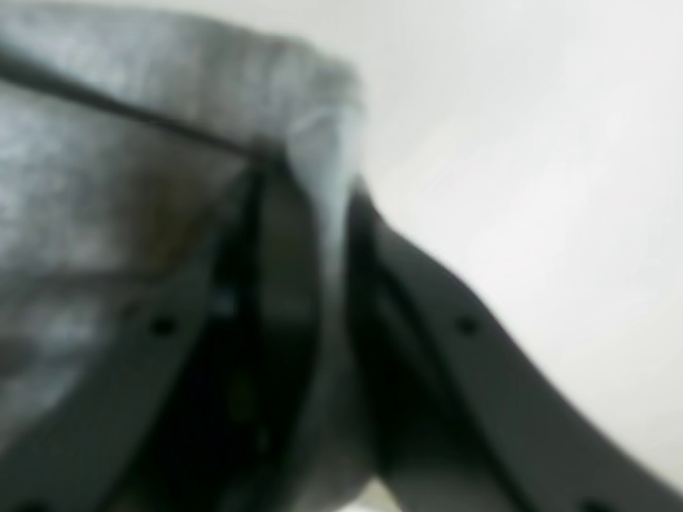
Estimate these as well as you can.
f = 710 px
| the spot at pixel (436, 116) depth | 43.2cm |
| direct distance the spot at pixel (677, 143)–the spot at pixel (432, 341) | 39.9cm |
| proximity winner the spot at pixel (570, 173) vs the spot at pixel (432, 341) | The spot at pixel (432, 341) |
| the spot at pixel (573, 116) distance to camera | 42.2cm |
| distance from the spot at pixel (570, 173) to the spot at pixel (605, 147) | 2.6cm |
